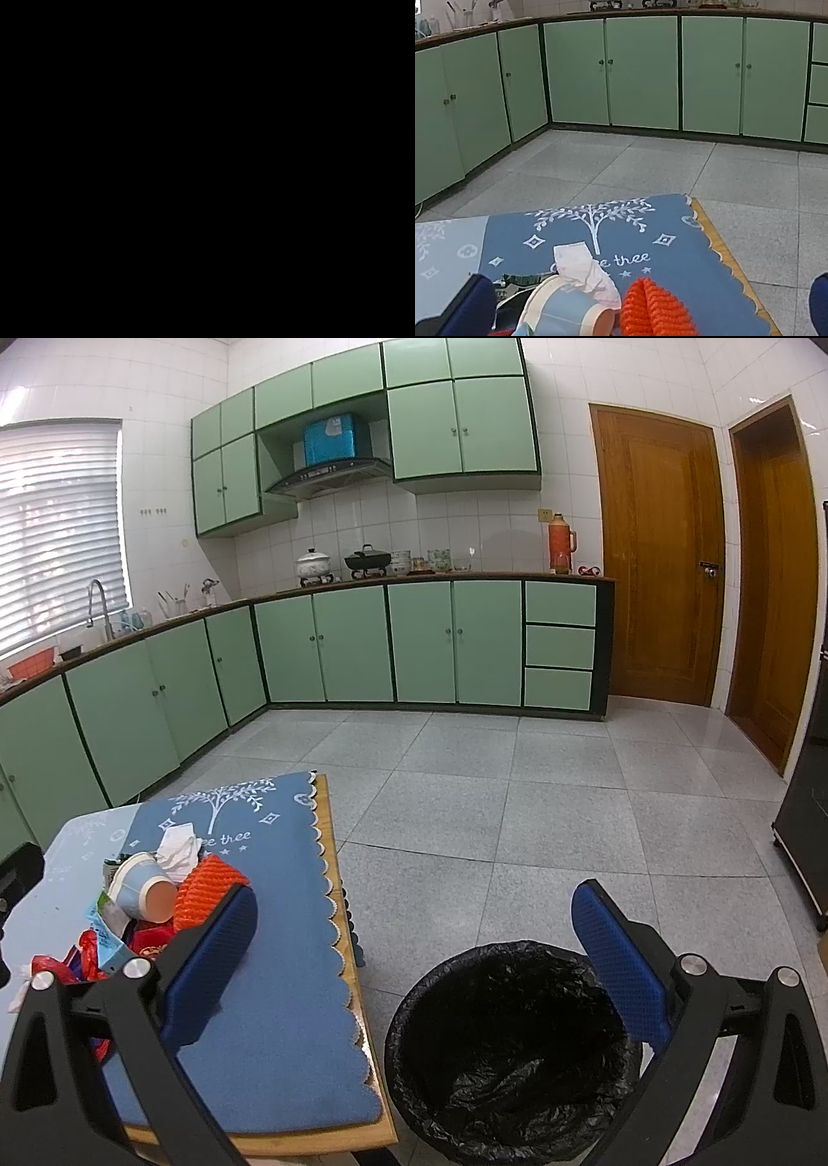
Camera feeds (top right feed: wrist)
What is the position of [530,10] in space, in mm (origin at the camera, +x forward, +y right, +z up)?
(3004, -798, 1337)

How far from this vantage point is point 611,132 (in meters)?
2.547

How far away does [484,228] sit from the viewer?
0.587 meters

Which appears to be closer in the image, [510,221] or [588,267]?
[588,267]

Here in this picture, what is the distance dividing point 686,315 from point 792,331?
2.521ft

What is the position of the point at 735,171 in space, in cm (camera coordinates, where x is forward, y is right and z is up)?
(188.5, 58.1, -1.5)

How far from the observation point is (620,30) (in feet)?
7.252

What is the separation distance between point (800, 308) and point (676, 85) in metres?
1.533

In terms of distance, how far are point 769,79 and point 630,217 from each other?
169.3cm

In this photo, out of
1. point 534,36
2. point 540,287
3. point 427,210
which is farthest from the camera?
point 534,36

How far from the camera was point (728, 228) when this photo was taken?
4.699 ft

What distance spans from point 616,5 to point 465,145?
4.490 ft

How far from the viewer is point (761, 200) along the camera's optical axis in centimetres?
160.7

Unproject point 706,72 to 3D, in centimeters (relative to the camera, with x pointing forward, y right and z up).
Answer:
(210.3, 48.2, 54.9)

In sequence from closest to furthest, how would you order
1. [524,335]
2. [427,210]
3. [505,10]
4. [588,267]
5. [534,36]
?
[524,335], [588,267], [427,210], [534,36], [505,10]

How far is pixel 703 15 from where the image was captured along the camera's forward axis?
197.6 centimetres

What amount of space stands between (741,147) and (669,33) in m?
0.791

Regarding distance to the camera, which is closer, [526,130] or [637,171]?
[637,171]

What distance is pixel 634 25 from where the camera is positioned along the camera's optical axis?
2160 mm

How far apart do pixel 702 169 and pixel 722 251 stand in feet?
4.735

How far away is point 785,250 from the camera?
49.96 inches

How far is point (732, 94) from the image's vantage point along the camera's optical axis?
209.7 centimetres

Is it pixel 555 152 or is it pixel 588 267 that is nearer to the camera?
pixel 588 267
